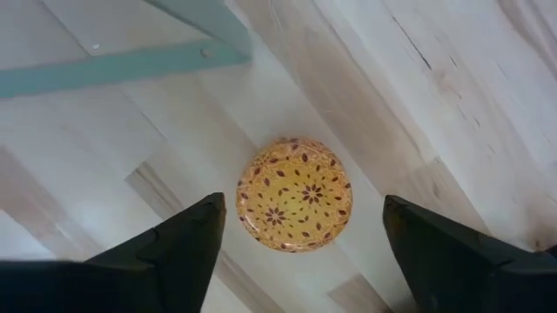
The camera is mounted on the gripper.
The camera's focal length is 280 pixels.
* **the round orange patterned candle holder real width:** 0.062 metres
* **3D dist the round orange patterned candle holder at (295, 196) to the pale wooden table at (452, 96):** 0.114 metres
